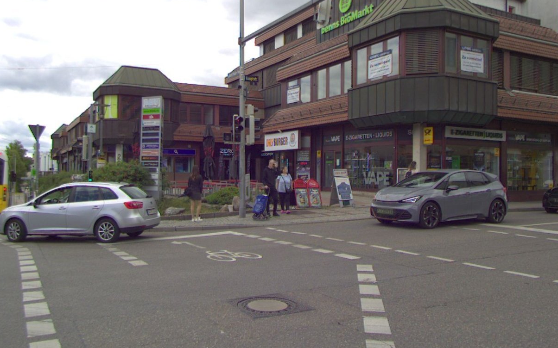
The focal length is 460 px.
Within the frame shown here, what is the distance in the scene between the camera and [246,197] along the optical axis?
16914 millimetres

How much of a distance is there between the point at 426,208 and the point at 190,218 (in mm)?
6775

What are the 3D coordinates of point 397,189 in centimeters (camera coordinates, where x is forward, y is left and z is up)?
(1279, -322, -39)

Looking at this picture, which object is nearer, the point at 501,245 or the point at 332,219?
the point at 501,245

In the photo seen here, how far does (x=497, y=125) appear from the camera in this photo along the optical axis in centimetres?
2198

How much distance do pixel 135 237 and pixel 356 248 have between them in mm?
5392

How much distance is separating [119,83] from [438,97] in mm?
23772

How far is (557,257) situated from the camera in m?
7.84

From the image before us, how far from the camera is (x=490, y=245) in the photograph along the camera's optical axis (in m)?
9.15

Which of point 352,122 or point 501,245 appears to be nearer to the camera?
point 501,245

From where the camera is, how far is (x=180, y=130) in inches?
1414

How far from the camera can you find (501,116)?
2231cm

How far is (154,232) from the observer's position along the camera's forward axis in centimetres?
1183

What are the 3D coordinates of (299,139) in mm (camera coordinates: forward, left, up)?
(26302, -1121, 1940)

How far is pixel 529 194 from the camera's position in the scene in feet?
77.0

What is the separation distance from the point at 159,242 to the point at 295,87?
18.9m

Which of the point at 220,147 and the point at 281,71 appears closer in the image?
the point at 281,71

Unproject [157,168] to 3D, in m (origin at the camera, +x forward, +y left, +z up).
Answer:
(16.21, 4.42, 0.19)

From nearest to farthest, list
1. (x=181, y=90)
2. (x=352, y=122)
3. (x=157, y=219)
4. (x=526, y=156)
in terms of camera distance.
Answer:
1. (x=157, y=219)
2. (x=352, y=122)
3. (x=526, y=156)
4. (x=181, y=90)

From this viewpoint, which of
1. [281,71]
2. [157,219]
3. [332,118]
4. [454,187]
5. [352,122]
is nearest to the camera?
[157,219]

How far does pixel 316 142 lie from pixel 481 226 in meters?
14.4

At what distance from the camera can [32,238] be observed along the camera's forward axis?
11.0m

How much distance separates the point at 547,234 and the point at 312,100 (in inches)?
631
